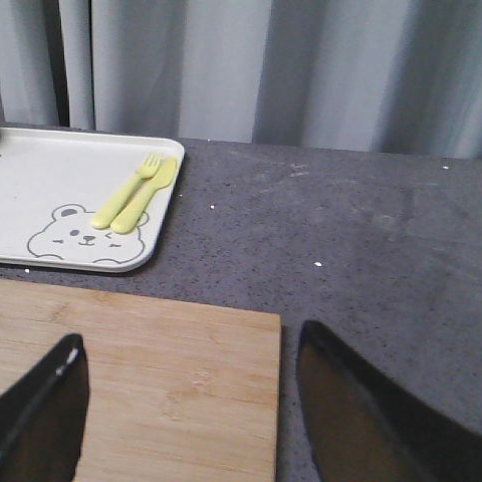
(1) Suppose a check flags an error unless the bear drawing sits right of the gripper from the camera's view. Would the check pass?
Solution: no
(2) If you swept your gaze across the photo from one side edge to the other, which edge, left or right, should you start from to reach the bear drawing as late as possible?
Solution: right
